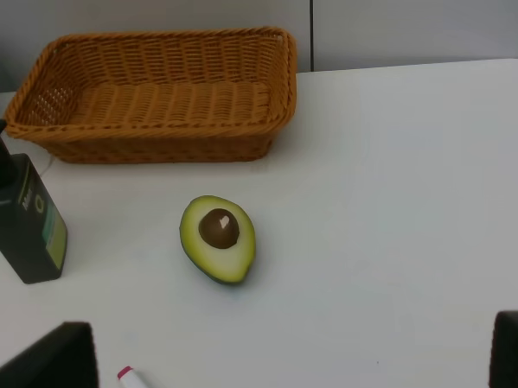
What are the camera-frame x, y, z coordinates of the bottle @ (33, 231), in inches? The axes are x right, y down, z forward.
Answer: (-7.7, 0.6, 16.8)
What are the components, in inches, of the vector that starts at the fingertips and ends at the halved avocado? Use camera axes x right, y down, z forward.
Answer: (-2.1, -0.4, 12.7)
